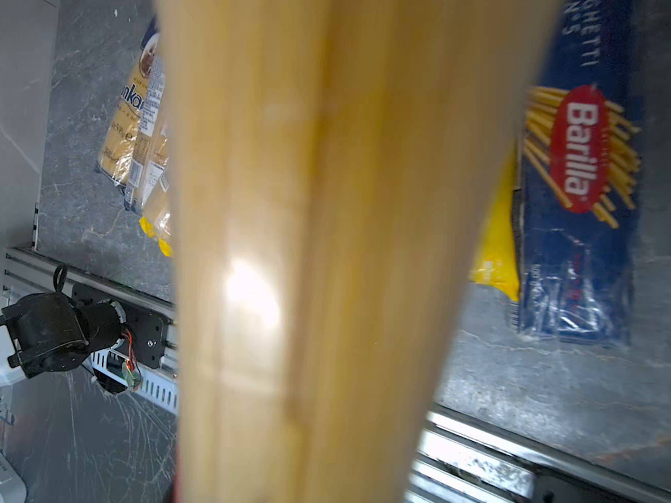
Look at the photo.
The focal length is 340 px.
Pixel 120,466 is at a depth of 455 millimeters.
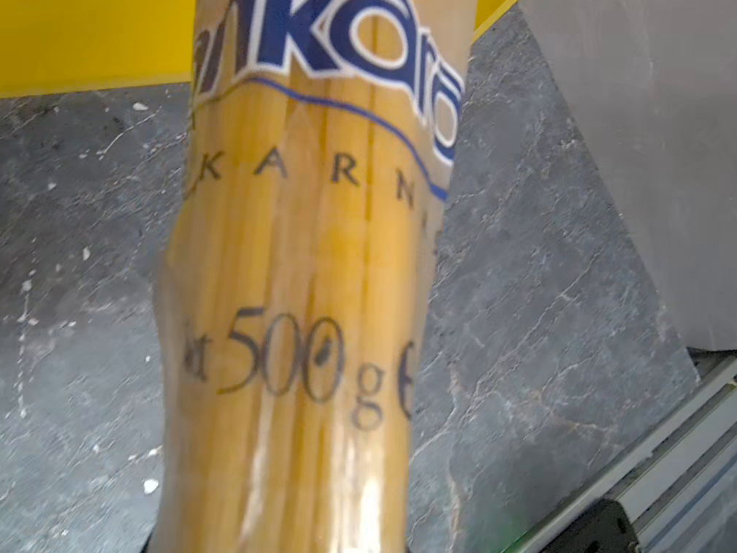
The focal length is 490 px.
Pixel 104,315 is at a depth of 271 millimeters.
